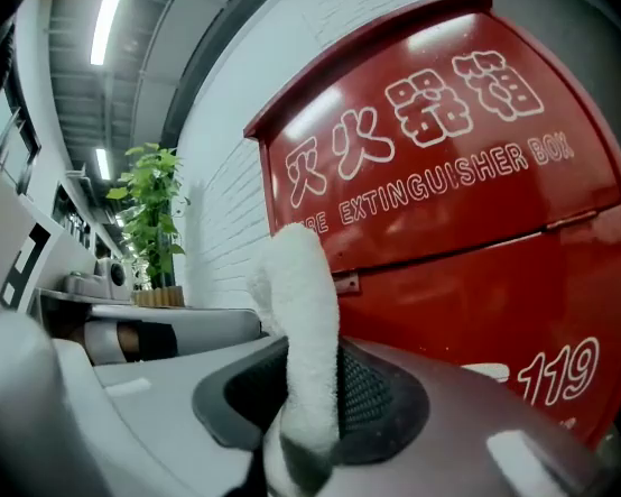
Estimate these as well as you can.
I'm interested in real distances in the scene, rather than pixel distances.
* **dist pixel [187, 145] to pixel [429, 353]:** 102.5 inches
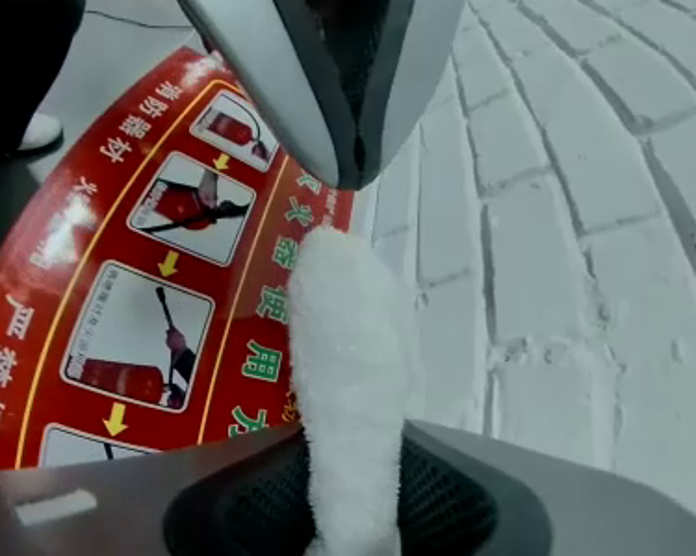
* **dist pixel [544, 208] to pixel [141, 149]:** 10.2 inches
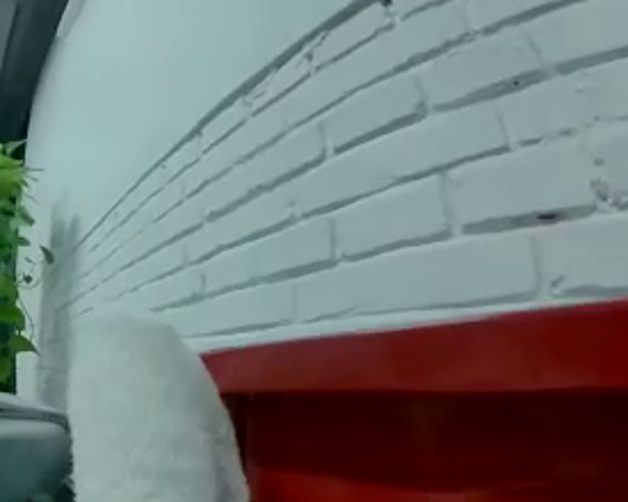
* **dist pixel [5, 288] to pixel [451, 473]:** 56.7 inches
